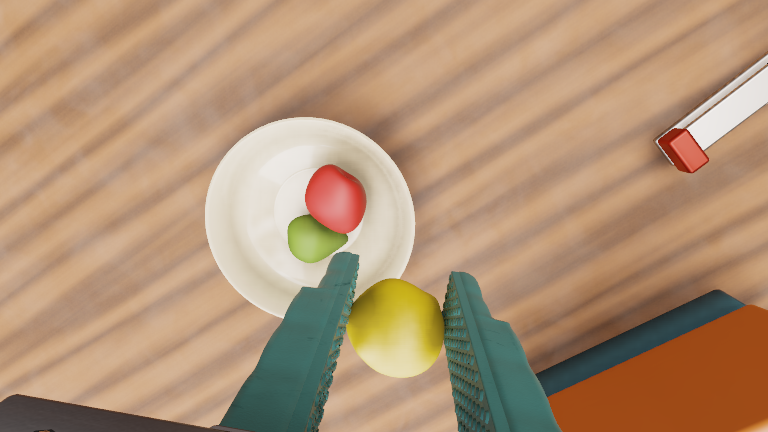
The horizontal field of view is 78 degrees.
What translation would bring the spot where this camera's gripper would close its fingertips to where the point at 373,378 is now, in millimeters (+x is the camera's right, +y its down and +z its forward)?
(-18, 128, 256)

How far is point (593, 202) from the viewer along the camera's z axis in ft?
1.35

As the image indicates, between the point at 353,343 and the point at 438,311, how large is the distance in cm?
3.6

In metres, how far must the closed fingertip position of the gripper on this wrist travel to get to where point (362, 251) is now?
0.22

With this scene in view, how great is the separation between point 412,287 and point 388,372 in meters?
0.03

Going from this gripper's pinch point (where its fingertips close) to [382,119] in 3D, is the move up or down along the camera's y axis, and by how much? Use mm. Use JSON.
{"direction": "up", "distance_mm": 114}

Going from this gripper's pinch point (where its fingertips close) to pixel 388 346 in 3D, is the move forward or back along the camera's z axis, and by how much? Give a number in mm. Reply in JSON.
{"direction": "back", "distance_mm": 30}

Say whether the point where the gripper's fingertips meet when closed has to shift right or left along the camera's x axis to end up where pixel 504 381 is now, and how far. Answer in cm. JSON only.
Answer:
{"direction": "right", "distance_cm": 2.3}

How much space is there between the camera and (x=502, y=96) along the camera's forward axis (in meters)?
0.40

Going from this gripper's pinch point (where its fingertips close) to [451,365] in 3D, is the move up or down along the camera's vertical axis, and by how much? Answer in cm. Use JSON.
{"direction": "down", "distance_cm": 2.0}

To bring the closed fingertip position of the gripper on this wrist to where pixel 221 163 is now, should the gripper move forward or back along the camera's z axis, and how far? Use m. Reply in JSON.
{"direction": "forward", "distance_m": 0.163}

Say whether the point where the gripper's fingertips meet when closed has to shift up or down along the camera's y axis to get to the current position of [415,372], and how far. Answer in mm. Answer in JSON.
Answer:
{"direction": "down", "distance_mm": 29}

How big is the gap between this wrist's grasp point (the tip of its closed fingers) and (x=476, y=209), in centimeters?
22.9

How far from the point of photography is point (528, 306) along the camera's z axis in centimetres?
43.7

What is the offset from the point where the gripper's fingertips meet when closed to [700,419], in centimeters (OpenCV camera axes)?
(18.2, 9.1, 7.7)

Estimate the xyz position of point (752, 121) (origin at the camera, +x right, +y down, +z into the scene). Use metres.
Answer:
(0.305, -0.078, 0.390)

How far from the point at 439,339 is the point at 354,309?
0.04 metres

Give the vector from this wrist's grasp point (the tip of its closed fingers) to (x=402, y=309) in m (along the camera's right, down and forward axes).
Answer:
(0.000, 0.003, -0.031)

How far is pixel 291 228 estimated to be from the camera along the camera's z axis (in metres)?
0.39

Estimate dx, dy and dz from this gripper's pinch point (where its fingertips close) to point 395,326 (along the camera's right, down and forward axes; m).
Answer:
(-0.003, 0.009, -0.033)
